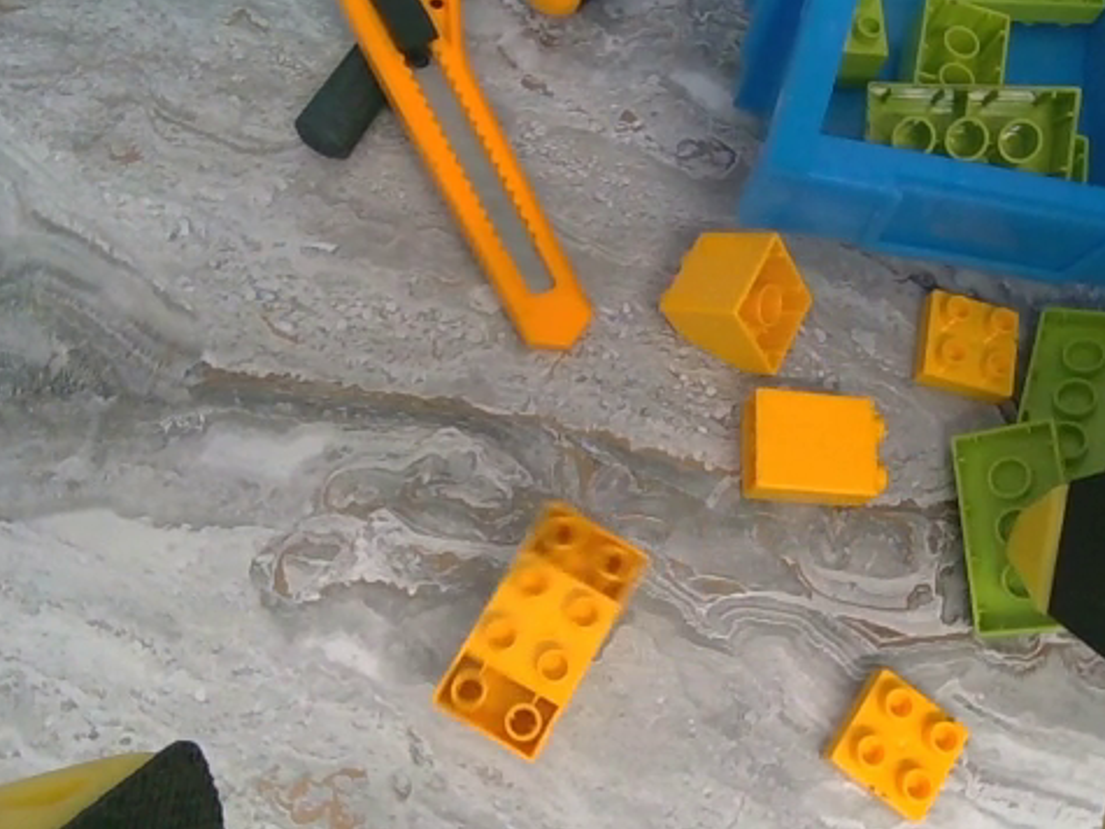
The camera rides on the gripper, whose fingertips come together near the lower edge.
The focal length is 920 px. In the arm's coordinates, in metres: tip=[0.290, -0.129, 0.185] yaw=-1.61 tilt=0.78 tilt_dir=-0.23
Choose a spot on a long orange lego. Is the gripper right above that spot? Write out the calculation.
Long orange lego: pixel (543, 632)
Where the gripper would land: (540, 781)
Error right in the picture ≈ -0.001 m
Error up in the picture ≈ 0.038 m
Picture right, in the arm's axes = (cos(yaw), sin(yaw)) = (cos(-1.61), sin(-1.61)) = (-0.039, -0.999)
Picture up, in the arm's axes = (-sin(yaw), cos(yaw)) = (0.999, -0.039)
Move = error right · picture right + error up · picture up = -0.001 · (-0.039, -0.999) + 0.038 · (0.999, -0.039) = (0.038, 0.000) m
New position = tip + move = (0.290, -0.129) + (0.038, 0.000) = (0.328, -0.129) m
Distance to move = √(0.038² + 0.000²) = 0.038 m
Lined up (within 0.02 m)? 0.038 ≥ 0.02, so no
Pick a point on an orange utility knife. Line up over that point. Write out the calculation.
Orange utility knife: pixel (466, 136)
Where the gripper would land: (540, 781)
Error right in the picture ≈ -0.032 m
Error up in the picture ≈ 0.192 m
Picture right, in the arm's axes = (cos(yaw), sin(yaw)) = (cos(-1.61), sin(-1.61)) = (-0.039, -0.999)
Picture up, in the arm's axes = (-sin(yaw), cos(yaw)) = (0.999, -0.039)
Move = error right · picture right + error up · picture up = -0.032 · (-0.039, -0.999) + 0.192 · (0.999, -0.039) = (0.193, 0.024) m
New position = tip + move = (0.290, -0.129) + (0.193, 0.024) = (0.483, -0.105) m
Distance to move = √(0.193² + 0.024²) = 0.194 m
Lined up to begin with (within 0.02 m)? 0.194 ≥ 0.02, so no
